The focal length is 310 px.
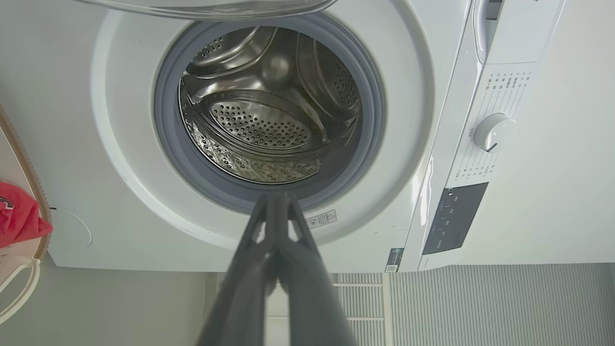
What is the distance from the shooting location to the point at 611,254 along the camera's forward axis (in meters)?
0.679

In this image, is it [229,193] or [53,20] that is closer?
[53,20]

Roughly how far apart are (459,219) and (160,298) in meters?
1.064

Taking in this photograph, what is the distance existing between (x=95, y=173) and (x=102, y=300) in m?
0.502

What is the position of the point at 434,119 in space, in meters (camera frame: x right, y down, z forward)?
(0.181, -0.076, 0.450)

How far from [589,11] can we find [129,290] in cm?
119.1

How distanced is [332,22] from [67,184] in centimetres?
48.8

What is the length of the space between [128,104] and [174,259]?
0.984 feet

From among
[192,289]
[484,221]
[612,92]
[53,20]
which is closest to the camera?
[53,20]

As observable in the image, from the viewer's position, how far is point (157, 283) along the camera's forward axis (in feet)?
3.553

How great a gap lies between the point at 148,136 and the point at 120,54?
0.120 meters

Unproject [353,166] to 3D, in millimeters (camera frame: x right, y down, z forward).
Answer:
(73, -10, 496)

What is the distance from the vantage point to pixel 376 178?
20.08 inches

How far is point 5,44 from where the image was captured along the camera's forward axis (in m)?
0.368

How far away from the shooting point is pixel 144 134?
45.8 centimetres

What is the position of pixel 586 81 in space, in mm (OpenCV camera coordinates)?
(405, -134, 452)

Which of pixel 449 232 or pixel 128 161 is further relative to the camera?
pixel 449 232

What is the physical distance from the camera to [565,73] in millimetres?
444

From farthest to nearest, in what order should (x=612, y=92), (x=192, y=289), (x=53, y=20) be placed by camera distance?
(x=192, y=289)
(x=612, y=92)
(x=53, y=20)

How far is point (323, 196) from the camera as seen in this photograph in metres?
0.526

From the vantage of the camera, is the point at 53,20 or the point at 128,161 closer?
the point at 53,20

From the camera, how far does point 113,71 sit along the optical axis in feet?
1.339

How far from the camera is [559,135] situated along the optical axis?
1.639 ft
